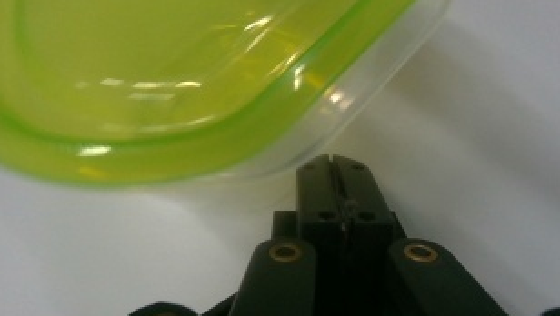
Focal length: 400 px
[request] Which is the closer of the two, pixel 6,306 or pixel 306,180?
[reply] In this photo, of pixel 6,306 and pixel 306,180, the one closer to the camera is pixel 306,180.
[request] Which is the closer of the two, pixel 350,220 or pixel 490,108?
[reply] In this photo, of pixel 350,220 and pixel 490,108, the one closer to the camera is pixel 350,220.
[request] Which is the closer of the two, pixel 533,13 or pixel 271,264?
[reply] In this photo, of pixel 533,13 and pixel 271,264, the one closer to the camera is pixel 271,264.
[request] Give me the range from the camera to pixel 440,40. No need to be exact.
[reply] Seen from the camera, pixel 440,40 lies at a depth of 5 inches.
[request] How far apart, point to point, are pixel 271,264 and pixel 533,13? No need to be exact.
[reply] Measured point to point, pixel 271,264 and pixel 533,13 are 5 inches apart.
